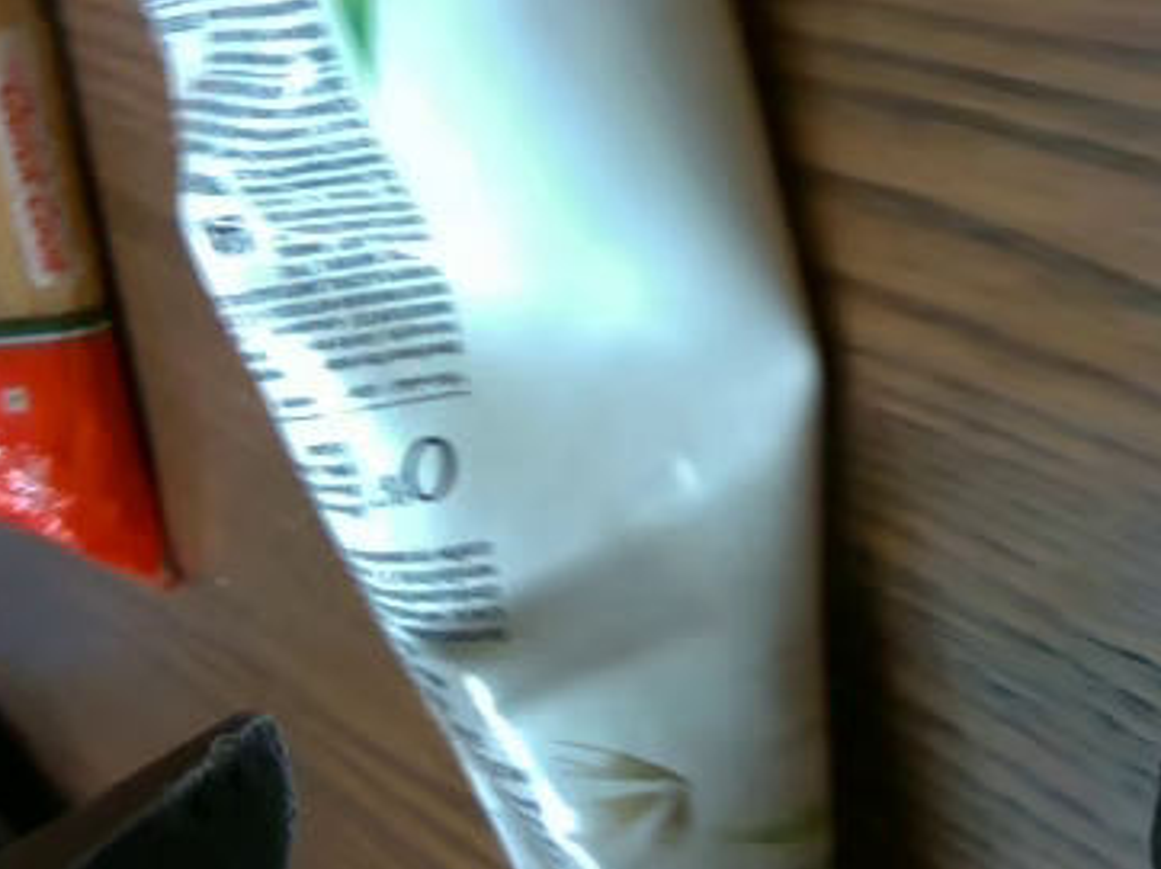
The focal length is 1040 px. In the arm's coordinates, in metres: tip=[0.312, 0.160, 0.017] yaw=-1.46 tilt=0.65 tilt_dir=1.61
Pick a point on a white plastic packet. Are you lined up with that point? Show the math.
White plastic packet: pixel (482, 222)
Where the gripper would land if lowered vertically: (800, 695)
Offset right in the image ~ -0.024 m
Offset up in the image ~ 0.048 m
Image right, in the arm's axes = (cos(yaw), sin(yaw)) = (cos(-1.46), sin(-1.46)) = (0.111, -0.994)
Image up, in the arm's axes = (-sin(yaw), cos(yaw)) = (0.994, 0.111)
Move = offset right * image right + offset up * image up = -0.024 * (0.111, -0.994) + 0.048 * (0.994, 0.111) = (0.045, 0.029) m
Goal = tip + move = (0.312, 0.160) + (0.045, 0.029) = (0.357, 0.189) m
Distance to move = sqrt(0.045**2 + 0.029**2) = 0.054 m
Lined up (within 0.02 m)? 0.054 >= 0.02, so no
